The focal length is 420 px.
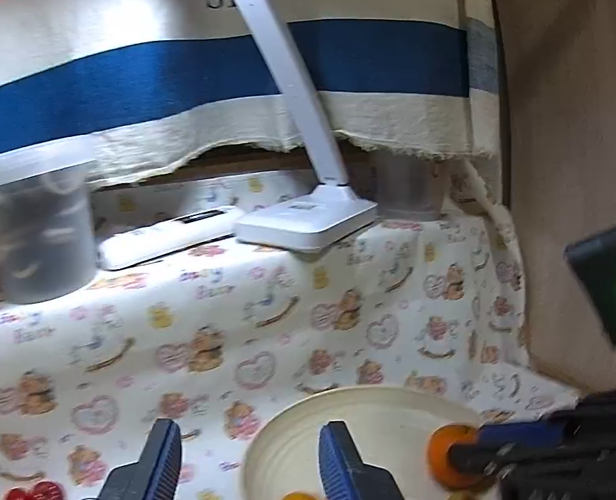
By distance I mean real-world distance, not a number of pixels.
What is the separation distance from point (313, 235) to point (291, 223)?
25 millimetres

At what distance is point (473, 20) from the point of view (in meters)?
0.31

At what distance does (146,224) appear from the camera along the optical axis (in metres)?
0.37

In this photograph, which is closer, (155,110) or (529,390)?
(155,110)

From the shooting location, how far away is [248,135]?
0.41 metres

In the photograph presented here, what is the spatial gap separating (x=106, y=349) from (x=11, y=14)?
0.28m

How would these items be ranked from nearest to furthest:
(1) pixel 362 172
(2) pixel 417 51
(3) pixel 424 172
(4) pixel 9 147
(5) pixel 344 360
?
1. (4) pixel 9 147
2. (2) pixel 417 51
3. (5) pixel 344 360
4. (3) pixel 424 172
5. (1) pixel 362 172

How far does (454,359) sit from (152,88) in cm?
37.5

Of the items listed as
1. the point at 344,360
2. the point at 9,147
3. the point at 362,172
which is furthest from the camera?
the point at 362,172

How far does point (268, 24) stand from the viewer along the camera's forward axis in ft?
0.93

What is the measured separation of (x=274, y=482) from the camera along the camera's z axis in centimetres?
26.0

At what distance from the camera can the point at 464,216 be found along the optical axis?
45.2 centimetres

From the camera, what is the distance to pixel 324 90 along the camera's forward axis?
1.122 feet

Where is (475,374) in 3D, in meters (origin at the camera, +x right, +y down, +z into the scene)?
(0.193, 0.131, 0.431)

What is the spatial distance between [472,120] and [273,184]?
8.33 inches

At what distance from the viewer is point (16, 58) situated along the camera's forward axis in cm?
25.3

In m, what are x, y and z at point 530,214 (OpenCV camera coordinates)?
(0.257, -0.049, 0.435)

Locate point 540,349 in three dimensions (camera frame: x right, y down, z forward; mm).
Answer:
(283, 105, 436)

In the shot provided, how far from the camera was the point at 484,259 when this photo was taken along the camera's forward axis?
45.9 cm

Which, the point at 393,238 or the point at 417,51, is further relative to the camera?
the point at 393,238

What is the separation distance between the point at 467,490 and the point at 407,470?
4.8 centimetres

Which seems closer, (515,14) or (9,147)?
(9,147)

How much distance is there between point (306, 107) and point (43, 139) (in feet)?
0.72
